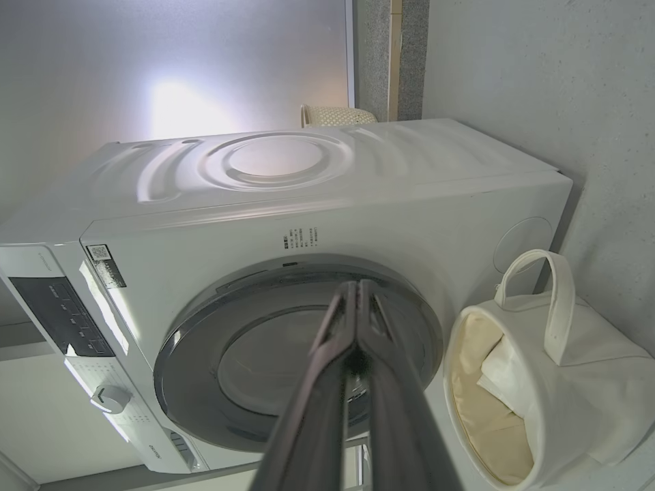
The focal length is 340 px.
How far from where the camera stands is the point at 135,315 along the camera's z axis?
474 millimetres

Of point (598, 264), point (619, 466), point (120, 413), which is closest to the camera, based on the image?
point (619, 466)

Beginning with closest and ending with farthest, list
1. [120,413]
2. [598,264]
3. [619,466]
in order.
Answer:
1. [619,466]
2. [598,264]
3. [120,413]

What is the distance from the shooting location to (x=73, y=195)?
19.60 inches

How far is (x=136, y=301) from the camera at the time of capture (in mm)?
463

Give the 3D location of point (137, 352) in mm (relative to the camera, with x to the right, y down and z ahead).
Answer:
(-275, 155, 511)

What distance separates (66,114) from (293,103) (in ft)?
2.31

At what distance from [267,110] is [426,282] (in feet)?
3.03

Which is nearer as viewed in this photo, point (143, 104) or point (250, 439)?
point (250, 439)

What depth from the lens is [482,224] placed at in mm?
484

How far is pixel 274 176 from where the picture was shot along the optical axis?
53.4 cm

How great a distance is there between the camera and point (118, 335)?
1.599 ft

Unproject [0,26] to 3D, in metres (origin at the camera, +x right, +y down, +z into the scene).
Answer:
(-0.907, -0.608, 0.945)

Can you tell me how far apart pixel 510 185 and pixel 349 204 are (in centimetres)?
24.2

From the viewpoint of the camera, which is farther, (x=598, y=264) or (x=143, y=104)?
(x=143, y=104)

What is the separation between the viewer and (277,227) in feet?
1.48

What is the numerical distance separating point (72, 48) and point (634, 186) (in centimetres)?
138.2

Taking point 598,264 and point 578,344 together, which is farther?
point 598,264

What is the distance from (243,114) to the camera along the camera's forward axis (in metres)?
1.19

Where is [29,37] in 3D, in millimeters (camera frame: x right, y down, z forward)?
(-839, -587, 970)

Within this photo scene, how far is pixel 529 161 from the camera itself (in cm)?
54.8

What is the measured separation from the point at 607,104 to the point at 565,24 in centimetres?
14.7

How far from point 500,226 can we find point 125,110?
3.835ft
